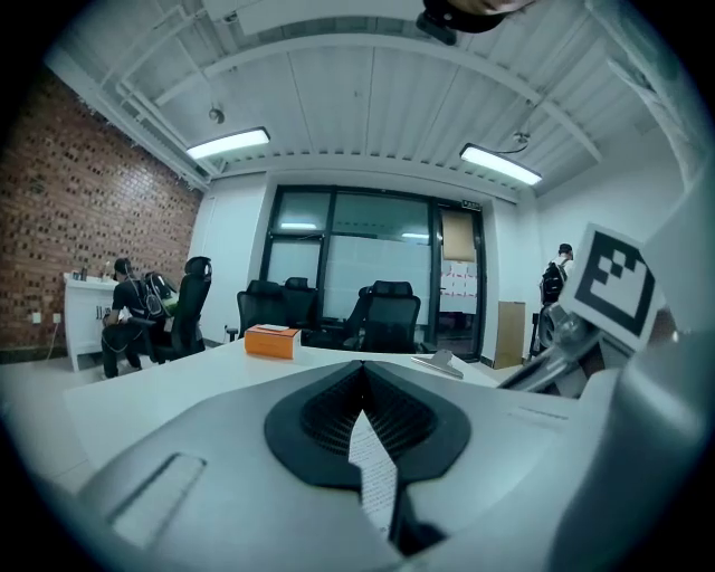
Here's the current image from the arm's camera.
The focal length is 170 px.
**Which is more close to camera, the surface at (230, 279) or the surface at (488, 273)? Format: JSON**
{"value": "surface at (230, 279)"}

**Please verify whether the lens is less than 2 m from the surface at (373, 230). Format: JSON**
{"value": false}

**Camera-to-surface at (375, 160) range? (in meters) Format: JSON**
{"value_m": 2.01}

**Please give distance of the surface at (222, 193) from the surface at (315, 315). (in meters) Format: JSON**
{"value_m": 2.41}

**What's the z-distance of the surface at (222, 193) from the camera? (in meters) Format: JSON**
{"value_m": 2.03}

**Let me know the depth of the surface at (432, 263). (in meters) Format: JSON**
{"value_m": 2.34}

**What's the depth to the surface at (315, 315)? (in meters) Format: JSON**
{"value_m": 2.17}

